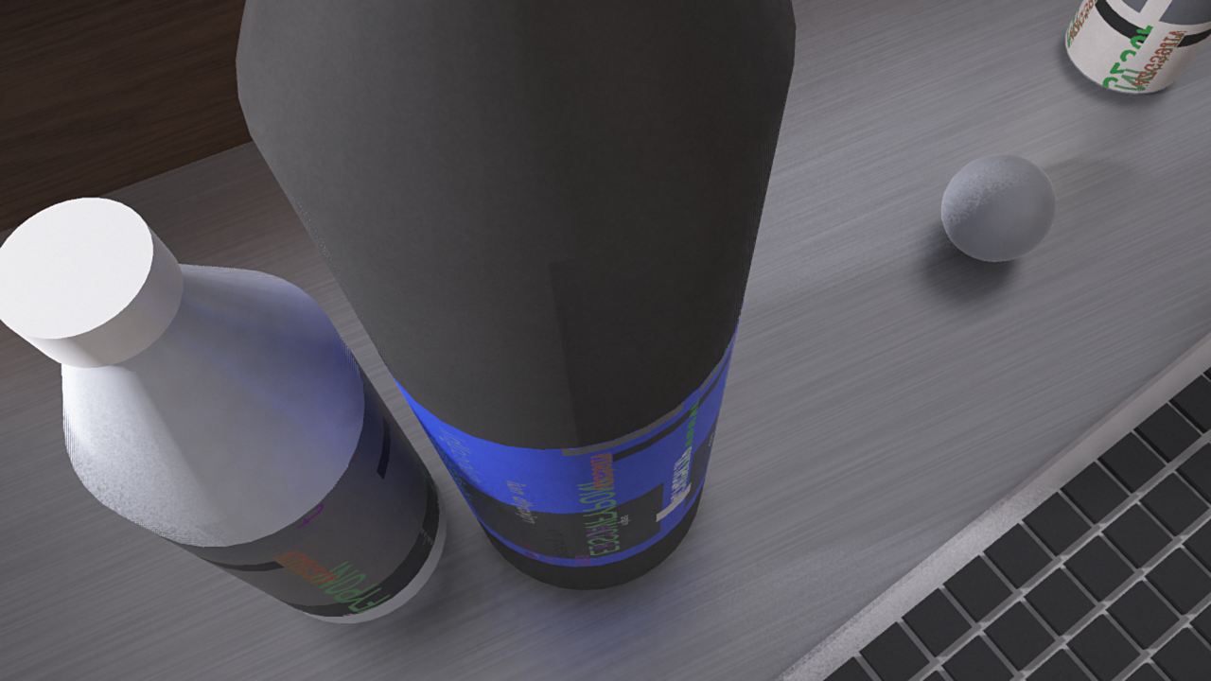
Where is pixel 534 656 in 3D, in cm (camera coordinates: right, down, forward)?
(-2.5, 11.1, 33.1)

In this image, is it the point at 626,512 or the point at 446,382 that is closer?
the point at 446,382

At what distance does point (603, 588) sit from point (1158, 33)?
32.0 centimetres

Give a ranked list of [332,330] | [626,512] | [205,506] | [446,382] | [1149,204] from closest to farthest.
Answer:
[446,382]
[205,506]
[332,330]
[626,512]
[1149,204]

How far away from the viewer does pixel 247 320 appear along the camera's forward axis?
0.679ft

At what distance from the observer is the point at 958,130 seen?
0.422 m

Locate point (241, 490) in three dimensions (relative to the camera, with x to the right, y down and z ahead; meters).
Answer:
(-0.082, 0.034, 0.212)

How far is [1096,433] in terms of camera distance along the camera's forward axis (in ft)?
1.130

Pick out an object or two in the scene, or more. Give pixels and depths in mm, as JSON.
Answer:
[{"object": "ball", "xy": [998, 207], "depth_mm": 359}]

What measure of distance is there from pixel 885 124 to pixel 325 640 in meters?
0.317

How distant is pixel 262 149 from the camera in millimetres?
139

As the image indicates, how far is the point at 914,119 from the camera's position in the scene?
1.395ft

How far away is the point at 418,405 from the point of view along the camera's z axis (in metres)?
0.206

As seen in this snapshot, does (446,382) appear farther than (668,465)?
No

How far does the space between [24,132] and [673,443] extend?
43.2cm

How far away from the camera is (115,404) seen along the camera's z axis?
0.192 metres

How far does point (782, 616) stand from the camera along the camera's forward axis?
1.095ft

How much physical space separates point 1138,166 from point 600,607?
0.299m
